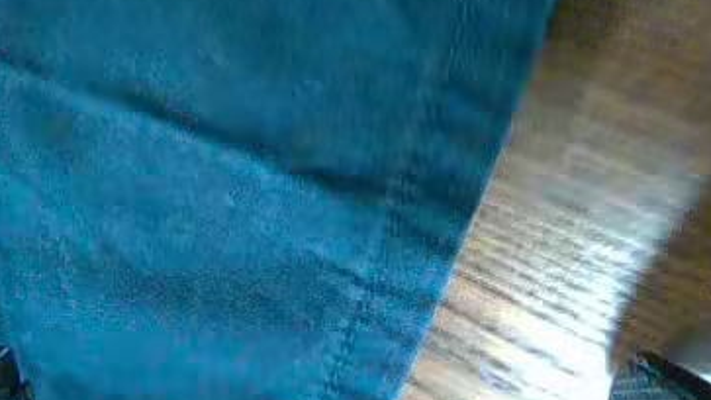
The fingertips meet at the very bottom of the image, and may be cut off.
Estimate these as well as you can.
How far must I push the gripper forward so the fingertips line up with the shorts @ (130, 132)? (in inches) Return JSON. Answer: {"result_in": 1.8}
I need to point straight at the shorts @ (130, 132). How much left/right, how much up/down? (in inches) Return JSON. Use signs: + is right and up. Answer: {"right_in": -1.5, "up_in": 0.8}
